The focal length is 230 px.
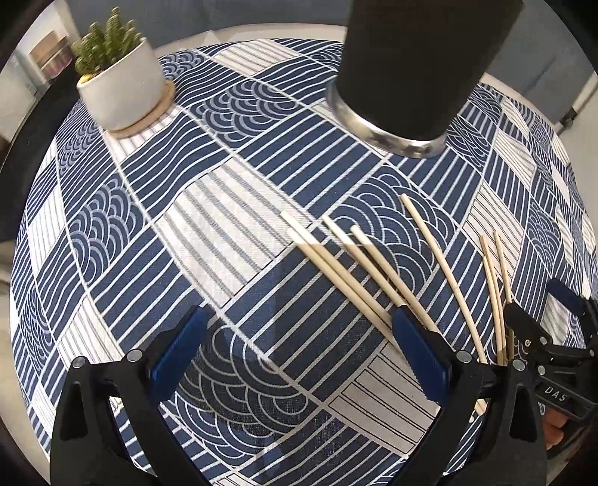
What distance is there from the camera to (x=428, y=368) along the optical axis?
68 mm

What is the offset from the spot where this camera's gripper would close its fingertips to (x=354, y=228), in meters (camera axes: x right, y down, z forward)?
(0.033, -0.043, 0.001)

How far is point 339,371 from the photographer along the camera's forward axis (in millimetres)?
107

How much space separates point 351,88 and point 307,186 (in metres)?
0.084

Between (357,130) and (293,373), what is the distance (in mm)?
166

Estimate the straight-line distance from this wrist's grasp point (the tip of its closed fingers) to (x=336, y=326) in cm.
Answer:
2.7

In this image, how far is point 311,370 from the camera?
0.107 meters

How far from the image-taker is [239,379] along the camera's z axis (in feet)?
0.339

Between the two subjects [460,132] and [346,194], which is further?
[460,132]

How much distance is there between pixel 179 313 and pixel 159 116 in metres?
0.168

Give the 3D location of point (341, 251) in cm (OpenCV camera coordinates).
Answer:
(2.4, 0.4, 12.7)

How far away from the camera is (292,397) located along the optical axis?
4.00 inches

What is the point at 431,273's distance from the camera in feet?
0.412

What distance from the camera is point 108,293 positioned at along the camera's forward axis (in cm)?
11.0

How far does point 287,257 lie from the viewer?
0.125m

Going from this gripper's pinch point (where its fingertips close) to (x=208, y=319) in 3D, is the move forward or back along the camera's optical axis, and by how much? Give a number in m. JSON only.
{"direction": "back", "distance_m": 0.020}

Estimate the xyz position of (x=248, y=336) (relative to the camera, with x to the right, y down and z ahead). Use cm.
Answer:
(-2.6, 4.8, 11.1)

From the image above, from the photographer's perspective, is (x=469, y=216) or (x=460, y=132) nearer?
(x=469, y=216)

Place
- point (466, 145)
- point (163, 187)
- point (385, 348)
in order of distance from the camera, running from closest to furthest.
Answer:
1. point (385, 348)
2. point (163, 187)
3. point (466, 145)

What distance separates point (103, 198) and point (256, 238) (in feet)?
0.441

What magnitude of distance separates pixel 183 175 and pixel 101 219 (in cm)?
7.6

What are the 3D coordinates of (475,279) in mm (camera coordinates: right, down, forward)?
(126, 25, 126)

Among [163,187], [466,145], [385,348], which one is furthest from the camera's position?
[466,145]

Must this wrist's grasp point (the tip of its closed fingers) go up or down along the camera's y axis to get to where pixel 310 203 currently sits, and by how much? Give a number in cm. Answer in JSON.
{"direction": "up", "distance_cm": 5.9}

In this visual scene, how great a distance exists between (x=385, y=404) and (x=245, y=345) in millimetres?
87

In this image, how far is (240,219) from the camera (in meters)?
0.130
